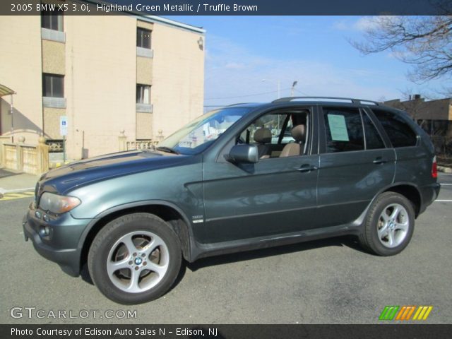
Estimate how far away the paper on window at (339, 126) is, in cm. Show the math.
Edges: (335, 114), (340, 141)
True size ≈ 31.8 cm
Size in the image = √((340 − 335)² + (141 − 114)²) = 27 px
Focal length ≈ 370 px
Depth = focal length × true size / size in the image = 370 × 31.8 / 27 = 435.8 cm
